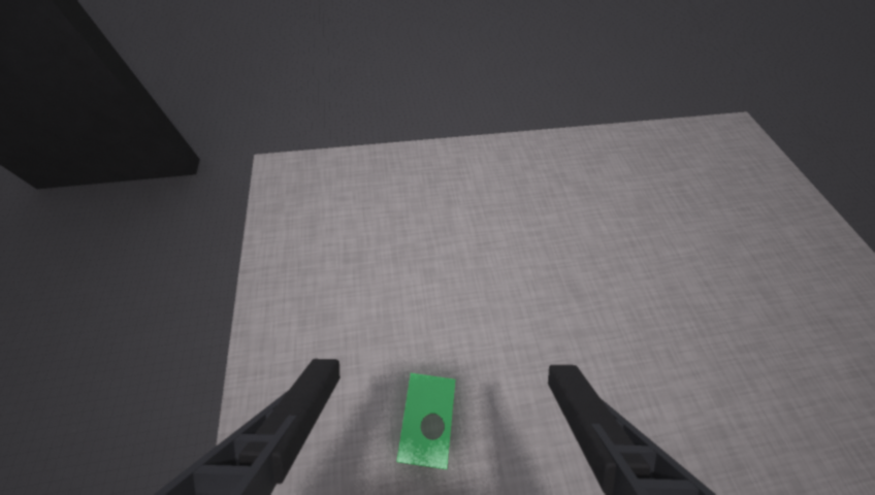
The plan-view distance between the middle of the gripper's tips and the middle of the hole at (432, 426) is 0.7 centimetres.
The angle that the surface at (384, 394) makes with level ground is 0°.
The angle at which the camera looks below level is 60°.
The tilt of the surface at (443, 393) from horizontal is 0°.
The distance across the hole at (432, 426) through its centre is 2.3 centimetres.
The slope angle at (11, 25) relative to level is 90°.
